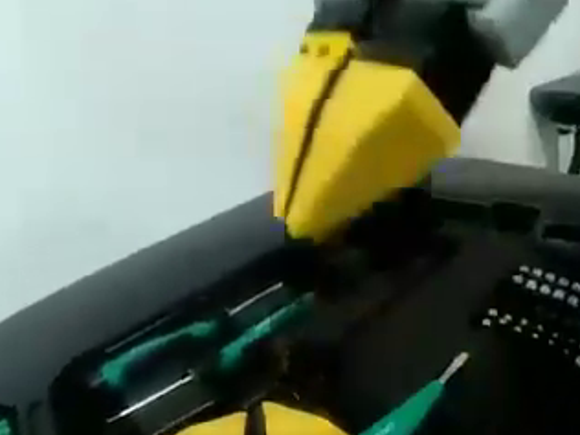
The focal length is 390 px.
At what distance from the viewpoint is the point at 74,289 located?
331 millimetres

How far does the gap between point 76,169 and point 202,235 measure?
14.7cm

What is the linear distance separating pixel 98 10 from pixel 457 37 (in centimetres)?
38.0

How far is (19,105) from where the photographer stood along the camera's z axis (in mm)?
298

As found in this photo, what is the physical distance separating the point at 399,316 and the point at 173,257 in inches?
8.75

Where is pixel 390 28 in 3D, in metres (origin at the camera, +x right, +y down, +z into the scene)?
(0.024, -0.045, 0.083)

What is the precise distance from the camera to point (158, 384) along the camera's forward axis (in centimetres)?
15.5

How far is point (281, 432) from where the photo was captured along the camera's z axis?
85 millimetres

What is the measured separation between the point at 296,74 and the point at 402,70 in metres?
0.038

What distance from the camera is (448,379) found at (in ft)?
0.410

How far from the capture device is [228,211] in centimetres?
43.8

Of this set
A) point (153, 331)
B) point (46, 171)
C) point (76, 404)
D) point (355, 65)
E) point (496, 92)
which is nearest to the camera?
point (355, 65)

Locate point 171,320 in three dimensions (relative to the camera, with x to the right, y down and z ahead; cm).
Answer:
(-6.4, 5.5, 19.8)

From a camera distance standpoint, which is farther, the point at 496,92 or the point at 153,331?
the point at 496,92

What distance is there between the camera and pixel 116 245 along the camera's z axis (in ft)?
1.254

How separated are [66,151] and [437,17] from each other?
36.5 centimetres

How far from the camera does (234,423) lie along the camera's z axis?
92mm

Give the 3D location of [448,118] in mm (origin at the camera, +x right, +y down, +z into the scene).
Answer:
(35, -22, 79)

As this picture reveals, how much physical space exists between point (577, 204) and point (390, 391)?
0.657 ft

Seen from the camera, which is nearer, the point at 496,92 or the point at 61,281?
the point at 61,281

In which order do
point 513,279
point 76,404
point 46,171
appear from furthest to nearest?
point 46,171 → point 513,279 → point 76,404

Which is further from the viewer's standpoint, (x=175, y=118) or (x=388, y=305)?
(x=175, y=118)

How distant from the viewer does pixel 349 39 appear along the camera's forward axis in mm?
93
